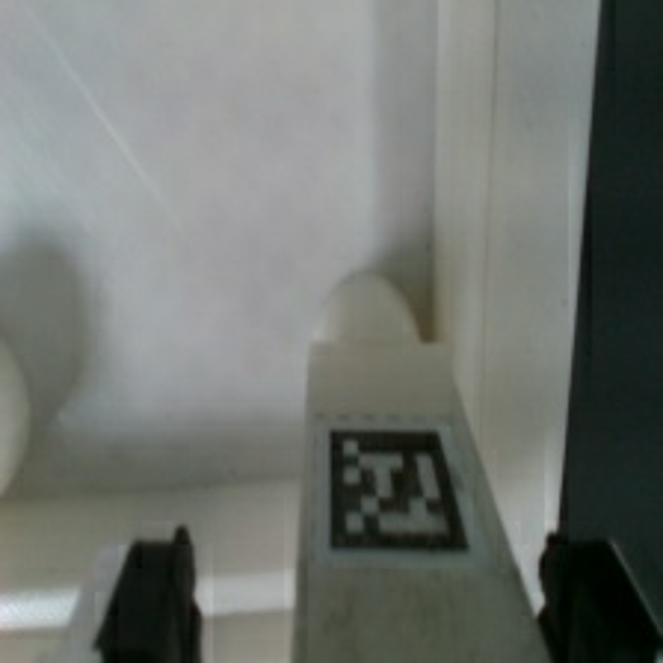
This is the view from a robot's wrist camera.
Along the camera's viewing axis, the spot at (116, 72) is 118 millimeters out.
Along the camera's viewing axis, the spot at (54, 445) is 136 millimeters out.
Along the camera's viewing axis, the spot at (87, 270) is 127 millimeters out.
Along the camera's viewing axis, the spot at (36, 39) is 116 millimeters out.
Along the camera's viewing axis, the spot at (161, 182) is 124 millimeters out.
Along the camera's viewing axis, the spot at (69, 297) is 129 millimeters out.
